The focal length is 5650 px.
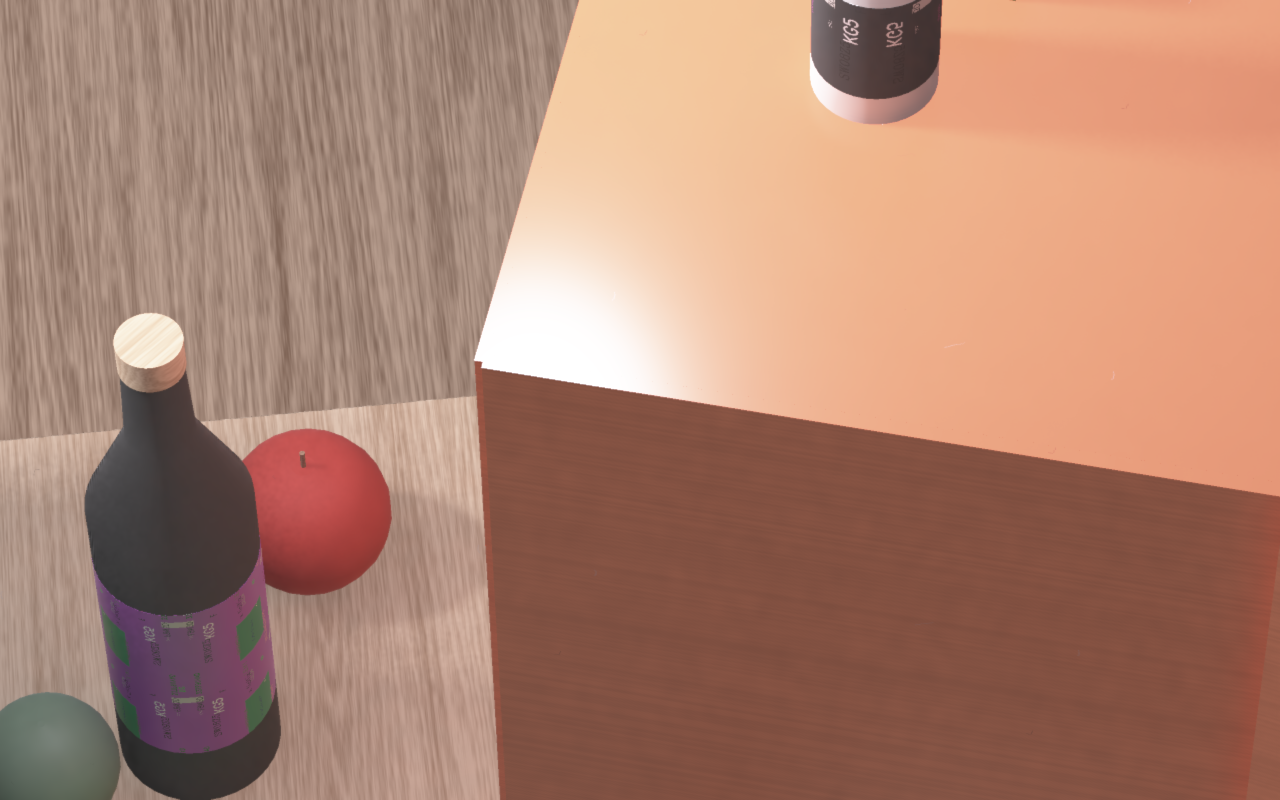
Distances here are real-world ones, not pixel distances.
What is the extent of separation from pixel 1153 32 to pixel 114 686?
2.183 feet

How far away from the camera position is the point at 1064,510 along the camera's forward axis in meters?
2.085

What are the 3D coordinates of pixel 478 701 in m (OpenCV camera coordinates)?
(-0.076, 0.143, 2.673)

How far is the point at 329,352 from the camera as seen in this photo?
383.6 cm

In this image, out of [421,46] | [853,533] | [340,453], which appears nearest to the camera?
[853,533]

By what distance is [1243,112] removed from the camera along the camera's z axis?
2162 millimetres

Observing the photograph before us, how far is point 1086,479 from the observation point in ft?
6.782

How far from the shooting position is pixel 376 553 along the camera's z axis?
8.812ft

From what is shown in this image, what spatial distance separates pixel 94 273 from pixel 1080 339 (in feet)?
6.117

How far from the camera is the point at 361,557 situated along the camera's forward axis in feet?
8.777

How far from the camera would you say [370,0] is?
13.217 ft

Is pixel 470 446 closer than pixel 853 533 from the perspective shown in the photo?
No

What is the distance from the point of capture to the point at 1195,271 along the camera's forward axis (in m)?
2.115

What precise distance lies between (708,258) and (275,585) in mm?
613

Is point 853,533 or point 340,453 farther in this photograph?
point 340,453

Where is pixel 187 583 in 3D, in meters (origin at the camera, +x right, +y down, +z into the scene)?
(-0.200, 0.081, 2.504)

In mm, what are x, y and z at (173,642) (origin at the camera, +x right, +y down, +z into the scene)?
(-209, 109, 2538)

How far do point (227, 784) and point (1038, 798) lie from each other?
530 millimetres

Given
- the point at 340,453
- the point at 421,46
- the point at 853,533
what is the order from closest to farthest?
the point at 853,533 < the point at 340,453 < the point at 421,46

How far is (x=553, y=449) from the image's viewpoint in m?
2.122

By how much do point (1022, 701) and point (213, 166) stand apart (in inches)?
71.90

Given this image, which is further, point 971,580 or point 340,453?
point 340,453

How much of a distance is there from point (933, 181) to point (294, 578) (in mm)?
619
